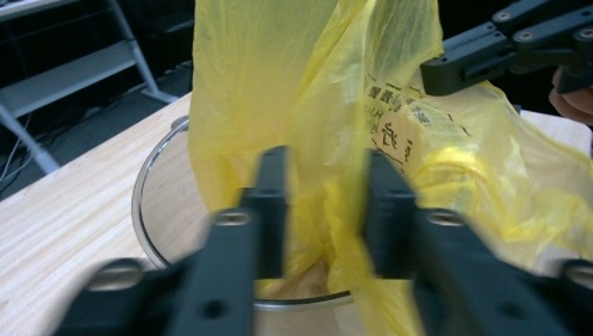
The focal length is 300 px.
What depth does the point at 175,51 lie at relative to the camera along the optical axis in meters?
2.177

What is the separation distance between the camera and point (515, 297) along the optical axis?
1.99 inches

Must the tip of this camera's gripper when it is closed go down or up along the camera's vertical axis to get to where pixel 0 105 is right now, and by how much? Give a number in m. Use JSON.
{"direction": "up", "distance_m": 0.306}

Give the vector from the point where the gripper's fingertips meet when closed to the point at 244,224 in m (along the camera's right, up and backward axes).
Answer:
(-0.022, -0.011, 0.041)

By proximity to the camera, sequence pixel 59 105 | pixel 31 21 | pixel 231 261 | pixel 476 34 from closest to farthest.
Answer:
pixel 231 261 → pixel 476 34 → pixel 31 21 → pixel 59 105

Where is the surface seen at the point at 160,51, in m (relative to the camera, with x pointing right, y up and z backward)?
(-0.950, 0.814, -2.100)

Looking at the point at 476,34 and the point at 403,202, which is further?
the point at 476,34

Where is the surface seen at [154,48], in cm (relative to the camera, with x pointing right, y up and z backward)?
(-97.3, 82.0, -206.4)

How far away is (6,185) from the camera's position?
1.532 metres

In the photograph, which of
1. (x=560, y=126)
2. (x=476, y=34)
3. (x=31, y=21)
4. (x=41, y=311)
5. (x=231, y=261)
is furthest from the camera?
(x=31, y=21)

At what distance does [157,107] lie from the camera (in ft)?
6.494

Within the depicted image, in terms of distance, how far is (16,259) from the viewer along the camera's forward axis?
33.1 centimetres

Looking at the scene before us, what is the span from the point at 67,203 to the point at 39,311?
152 millimetres

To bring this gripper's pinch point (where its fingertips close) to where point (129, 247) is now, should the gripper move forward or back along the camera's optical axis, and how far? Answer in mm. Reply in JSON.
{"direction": "forward", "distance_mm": 214}

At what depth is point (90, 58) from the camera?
1797mm

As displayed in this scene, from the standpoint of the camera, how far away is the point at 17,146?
1660 mm

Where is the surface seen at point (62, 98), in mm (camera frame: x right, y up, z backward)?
(-1442, 427, -1850)

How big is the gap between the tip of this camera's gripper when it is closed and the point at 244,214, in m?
0.045

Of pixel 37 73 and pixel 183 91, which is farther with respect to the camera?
pixel 183 91

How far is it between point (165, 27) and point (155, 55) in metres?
0.360

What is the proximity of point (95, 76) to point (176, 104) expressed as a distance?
1.635 m

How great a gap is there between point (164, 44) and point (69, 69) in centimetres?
60.8

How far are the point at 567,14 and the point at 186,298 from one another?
20.2 centimetres

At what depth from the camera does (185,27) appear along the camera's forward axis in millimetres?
1806

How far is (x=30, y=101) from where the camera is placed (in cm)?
158.7

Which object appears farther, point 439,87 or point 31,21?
point 31,21

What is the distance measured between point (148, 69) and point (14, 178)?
1.003 metres
